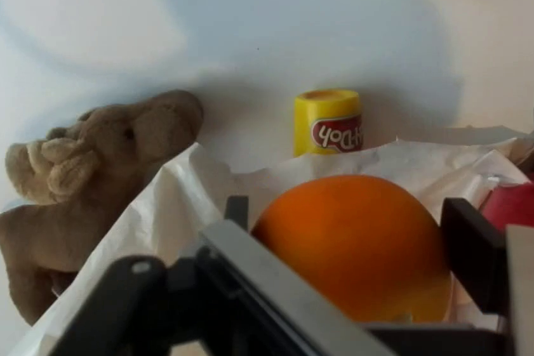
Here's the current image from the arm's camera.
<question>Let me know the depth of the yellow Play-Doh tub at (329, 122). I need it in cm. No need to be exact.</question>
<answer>26 cm</answer>
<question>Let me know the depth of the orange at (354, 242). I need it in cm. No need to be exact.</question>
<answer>14 cm</answer>
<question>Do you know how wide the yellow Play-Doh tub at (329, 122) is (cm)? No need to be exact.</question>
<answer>4 cm</answer>
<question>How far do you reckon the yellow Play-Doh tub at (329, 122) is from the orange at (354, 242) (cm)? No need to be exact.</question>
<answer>13 cm</answer>
